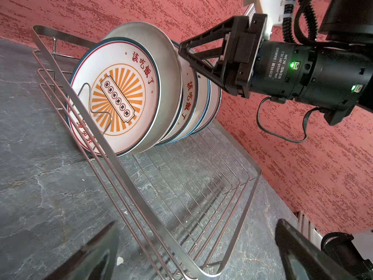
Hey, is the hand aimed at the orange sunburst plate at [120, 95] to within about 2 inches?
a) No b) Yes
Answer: a)
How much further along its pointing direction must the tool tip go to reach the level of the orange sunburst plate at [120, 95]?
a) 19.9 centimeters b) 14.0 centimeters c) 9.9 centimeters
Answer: a)
